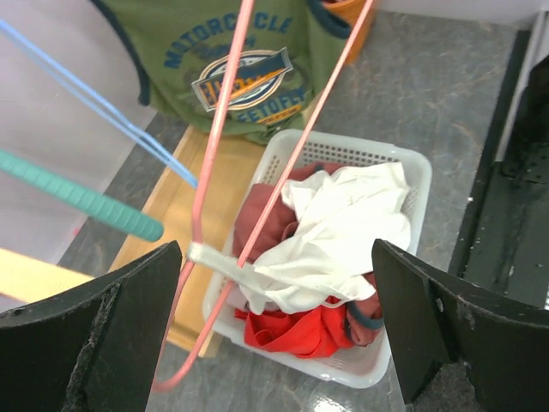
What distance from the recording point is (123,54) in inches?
27.80

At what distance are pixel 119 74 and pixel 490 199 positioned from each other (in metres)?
0.76

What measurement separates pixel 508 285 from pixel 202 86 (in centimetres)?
60.7

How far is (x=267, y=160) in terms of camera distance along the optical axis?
0.57 metres

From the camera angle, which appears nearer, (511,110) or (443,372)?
(443,372)

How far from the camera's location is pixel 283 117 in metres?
0.63

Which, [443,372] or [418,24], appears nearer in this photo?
[443,372]

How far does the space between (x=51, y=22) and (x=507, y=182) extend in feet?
2.71

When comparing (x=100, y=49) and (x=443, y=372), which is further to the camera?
(x=100, y=49)

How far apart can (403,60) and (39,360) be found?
80.8cm

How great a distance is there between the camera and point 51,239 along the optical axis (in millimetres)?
690

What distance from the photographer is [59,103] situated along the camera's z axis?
621 mm

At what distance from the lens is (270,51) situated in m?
0.57

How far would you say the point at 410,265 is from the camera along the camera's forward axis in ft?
0.36

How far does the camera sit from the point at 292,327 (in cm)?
41.6

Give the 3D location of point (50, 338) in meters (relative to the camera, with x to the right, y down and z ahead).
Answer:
(-0.045, 0.026, 0.066)

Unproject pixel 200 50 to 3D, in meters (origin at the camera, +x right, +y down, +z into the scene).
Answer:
(-0.130, -0.257, 0.548)
